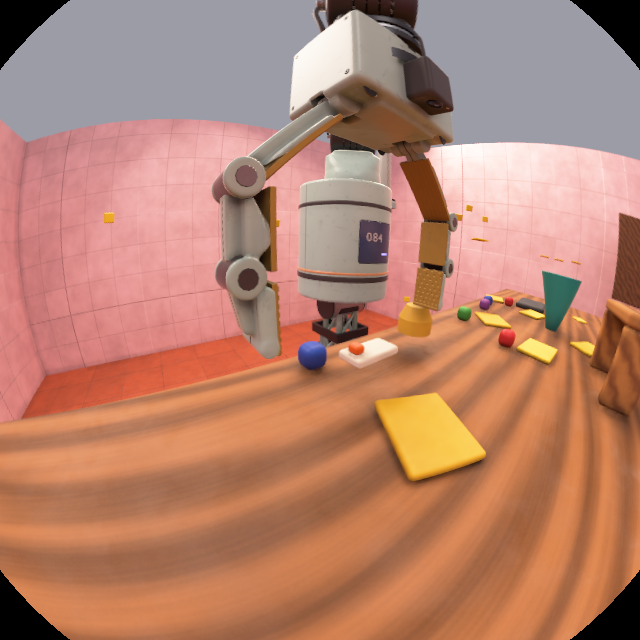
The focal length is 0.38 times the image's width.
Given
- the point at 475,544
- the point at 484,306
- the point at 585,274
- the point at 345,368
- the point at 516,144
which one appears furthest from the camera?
the point at 516,144

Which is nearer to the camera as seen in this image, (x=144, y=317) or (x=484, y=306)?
(x=484, y=306)

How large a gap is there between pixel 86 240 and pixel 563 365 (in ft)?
7.68

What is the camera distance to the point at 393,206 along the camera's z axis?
2.657 feet

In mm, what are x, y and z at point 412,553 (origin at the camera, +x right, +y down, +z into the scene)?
(46, 117, 76)

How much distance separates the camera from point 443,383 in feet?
0.76

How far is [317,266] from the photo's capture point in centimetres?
65.8

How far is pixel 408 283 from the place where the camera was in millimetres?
2481

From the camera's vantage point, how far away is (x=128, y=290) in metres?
1.45

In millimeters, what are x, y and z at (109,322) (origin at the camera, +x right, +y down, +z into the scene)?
(-1621, 19, 1396)

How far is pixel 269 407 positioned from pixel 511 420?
22.0 cm

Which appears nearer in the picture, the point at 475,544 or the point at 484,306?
the point at 475,544

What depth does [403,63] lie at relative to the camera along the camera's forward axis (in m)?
0.10

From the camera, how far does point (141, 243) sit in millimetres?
1417

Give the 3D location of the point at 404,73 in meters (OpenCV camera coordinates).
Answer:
(0.057, -0.166, 0.098)

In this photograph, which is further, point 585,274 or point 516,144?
point 516,144

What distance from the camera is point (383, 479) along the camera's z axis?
0.416ft

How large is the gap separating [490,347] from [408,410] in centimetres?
23.6

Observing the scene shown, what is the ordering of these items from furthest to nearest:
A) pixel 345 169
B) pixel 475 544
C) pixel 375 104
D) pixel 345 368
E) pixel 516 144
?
pixel 516 144 → pixel 345 169 → pixel 345 368 → pixel 375 104 → pixel 475 544

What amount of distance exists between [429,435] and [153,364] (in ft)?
6.29

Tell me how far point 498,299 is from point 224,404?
79.8 cm

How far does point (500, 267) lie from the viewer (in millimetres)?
1644

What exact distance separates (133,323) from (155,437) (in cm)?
192.2
